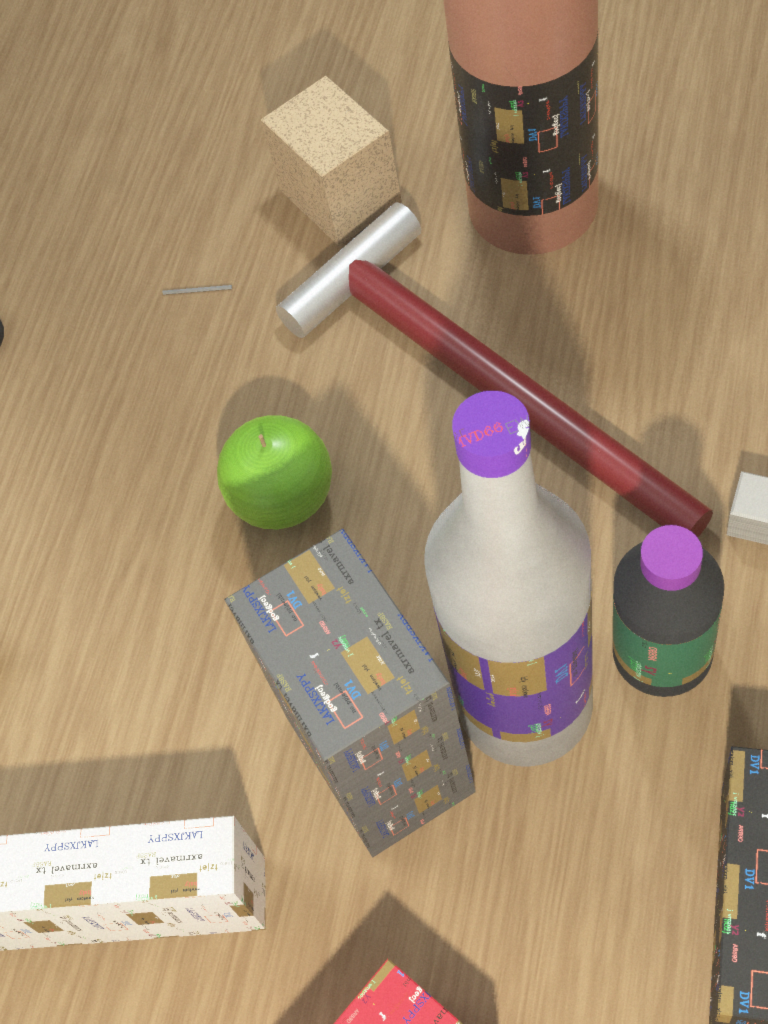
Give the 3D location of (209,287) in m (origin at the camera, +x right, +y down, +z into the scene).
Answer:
(-0.118, -0.152, 1.007)

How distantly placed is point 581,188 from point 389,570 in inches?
10.93

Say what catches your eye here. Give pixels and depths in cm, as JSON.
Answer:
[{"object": "bottle", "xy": [666, 612], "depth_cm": 75.0}]

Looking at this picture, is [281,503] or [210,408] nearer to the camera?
[281,503]

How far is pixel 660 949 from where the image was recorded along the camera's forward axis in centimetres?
76.8

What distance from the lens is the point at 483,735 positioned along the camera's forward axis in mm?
800

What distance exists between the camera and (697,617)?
0.75 m

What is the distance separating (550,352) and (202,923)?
413 mm

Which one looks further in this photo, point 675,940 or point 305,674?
point 675,940

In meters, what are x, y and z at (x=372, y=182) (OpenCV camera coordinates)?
(-0.008, -0.219, 0.987)

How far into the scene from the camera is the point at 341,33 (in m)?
1.11

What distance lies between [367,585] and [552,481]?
23.5cm

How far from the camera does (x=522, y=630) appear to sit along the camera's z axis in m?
0.66

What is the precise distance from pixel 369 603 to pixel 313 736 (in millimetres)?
70

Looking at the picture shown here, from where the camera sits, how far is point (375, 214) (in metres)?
1.01

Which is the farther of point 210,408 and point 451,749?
point 210,408

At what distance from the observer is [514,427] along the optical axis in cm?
57.6

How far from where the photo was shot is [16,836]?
0.76 m
